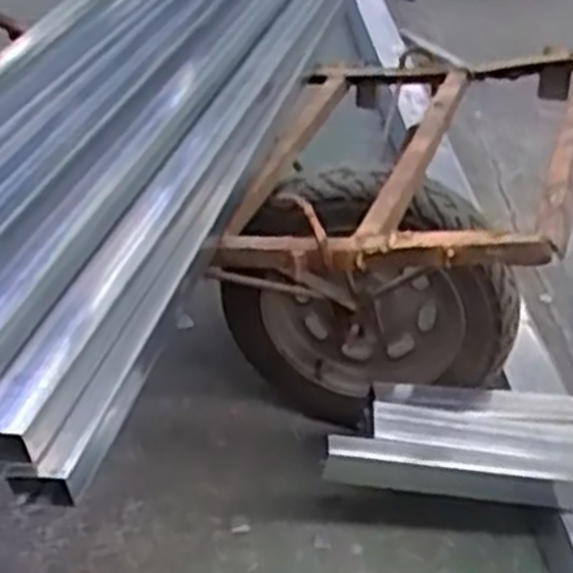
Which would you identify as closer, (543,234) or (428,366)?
(543,234)

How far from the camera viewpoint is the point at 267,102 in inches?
43.92

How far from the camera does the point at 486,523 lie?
1.13 metres

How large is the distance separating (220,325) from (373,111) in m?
0.38

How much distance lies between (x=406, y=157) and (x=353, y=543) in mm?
458

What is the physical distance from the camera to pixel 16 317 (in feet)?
2.34

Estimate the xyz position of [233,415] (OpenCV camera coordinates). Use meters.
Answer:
(-0.071, 0.174, 1.219)

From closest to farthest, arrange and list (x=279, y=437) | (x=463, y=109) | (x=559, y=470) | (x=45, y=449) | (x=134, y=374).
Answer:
(x=45, y=449) < (x=134, y=374) < (x=559, y=470) < (x=279, y=437) < (x=463, y=109)

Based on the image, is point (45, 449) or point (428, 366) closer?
point (45, 449)

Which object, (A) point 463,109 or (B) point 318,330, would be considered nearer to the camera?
(B) point 318,330

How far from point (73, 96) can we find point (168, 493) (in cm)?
49.0

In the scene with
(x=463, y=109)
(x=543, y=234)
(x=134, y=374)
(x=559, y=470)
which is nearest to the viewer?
(x=134, y=374)

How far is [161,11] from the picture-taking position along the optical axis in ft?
4.24

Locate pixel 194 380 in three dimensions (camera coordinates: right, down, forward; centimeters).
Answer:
(-12.9, 13.0, 126.1)

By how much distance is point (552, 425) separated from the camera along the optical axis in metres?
1.10

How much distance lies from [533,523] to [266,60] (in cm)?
67.5

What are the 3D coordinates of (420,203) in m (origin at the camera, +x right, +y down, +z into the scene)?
(0.148, -0.091, 1.026)

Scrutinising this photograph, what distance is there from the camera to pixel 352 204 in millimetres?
1055

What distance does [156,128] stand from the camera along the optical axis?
97.8 cm

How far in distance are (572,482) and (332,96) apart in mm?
568

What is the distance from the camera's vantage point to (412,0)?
2346 mm

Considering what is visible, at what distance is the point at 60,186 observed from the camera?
867 mm

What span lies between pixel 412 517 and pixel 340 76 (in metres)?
0.57
